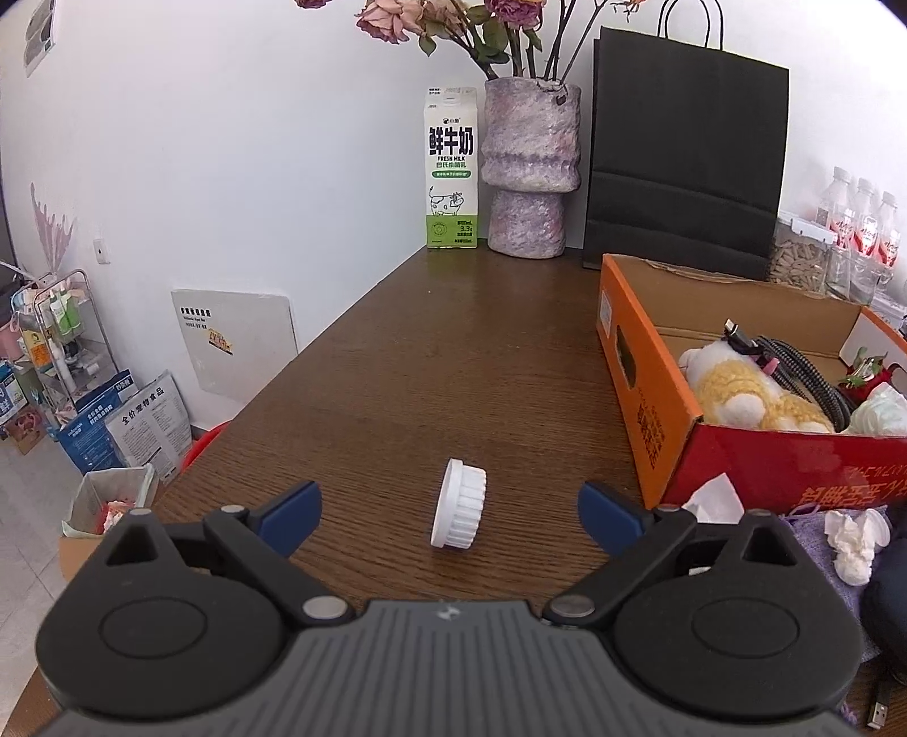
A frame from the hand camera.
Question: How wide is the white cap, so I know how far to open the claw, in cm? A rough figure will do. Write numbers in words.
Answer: Two centimetres.

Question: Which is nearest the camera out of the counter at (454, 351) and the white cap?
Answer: The white cap.

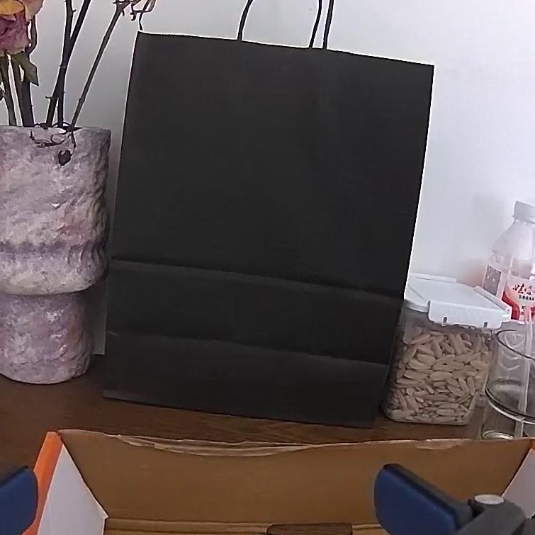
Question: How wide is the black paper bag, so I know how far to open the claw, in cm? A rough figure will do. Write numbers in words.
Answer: Twenty-five centimetres.

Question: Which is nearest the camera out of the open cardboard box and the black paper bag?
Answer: The open cardboard box.

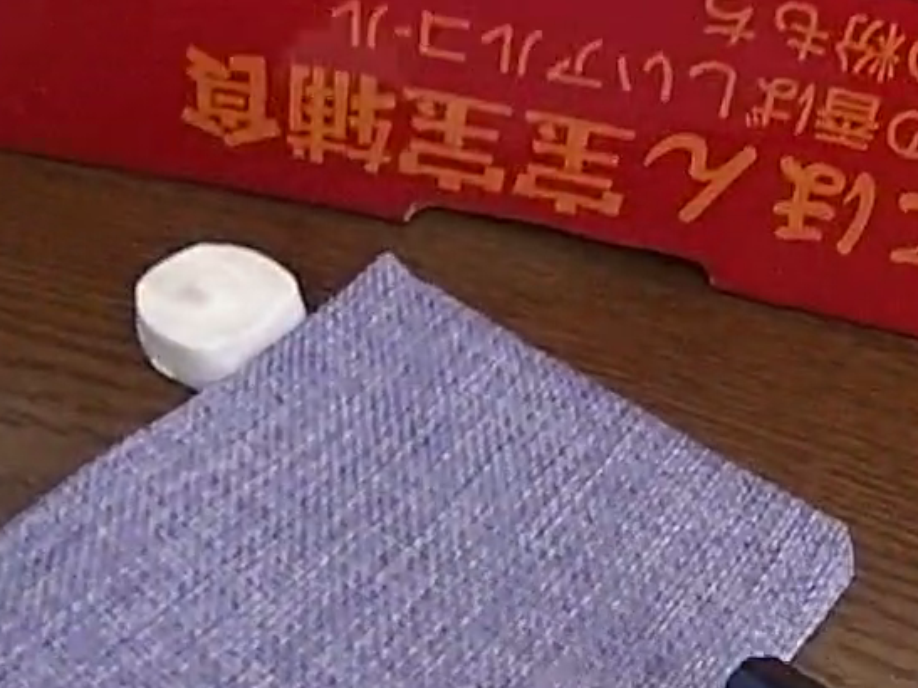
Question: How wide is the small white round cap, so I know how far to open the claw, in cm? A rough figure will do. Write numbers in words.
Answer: Three centimetres.

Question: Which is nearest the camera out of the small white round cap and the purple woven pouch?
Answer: The purple woven pouch.

